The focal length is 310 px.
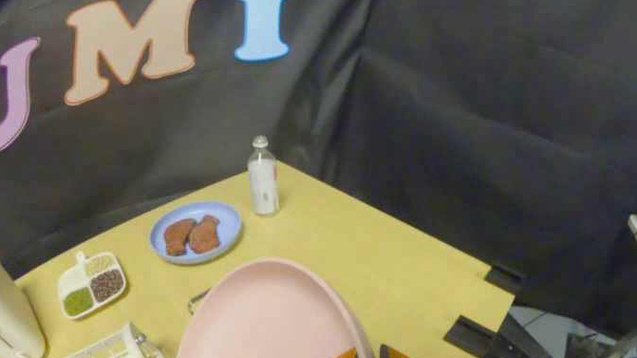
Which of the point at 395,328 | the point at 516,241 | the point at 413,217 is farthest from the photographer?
the point at 413,217

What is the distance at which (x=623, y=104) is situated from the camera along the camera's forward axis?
556mm

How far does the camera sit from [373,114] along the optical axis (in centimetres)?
116.0

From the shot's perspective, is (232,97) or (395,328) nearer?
(395,328)

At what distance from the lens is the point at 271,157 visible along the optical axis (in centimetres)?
71.9

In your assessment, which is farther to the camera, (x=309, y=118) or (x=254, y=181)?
(x=309, y=118)

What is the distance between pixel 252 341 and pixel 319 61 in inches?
43.92

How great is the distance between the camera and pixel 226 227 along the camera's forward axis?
0.69 meters

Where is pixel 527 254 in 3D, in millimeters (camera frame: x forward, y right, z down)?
(879, 725, 279)

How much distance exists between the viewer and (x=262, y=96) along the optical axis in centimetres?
100.8

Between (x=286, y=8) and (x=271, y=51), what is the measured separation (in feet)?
0.62

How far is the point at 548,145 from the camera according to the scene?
767 mm

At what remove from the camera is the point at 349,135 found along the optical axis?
126.3 cm

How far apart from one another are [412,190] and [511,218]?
38.9 cm

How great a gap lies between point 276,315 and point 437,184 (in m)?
0.98

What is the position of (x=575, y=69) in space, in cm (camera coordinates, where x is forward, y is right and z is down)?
(64.1, 72.2, -43.1)

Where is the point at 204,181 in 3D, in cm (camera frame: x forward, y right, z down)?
(99.8, -38.2, -0.2)

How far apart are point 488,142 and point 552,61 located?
39.4 centimetres

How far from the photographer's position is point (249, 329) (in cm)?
20.1

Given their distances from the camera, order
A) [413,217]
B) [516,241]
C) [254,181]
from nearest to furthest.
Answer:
[254,181] → [516,241] → [413,217]

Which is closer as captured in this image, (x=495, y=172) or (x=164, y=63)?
(x=164, y=63)

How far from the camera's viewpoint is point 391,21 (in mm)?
1006

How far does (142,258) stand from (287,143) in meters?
0.71
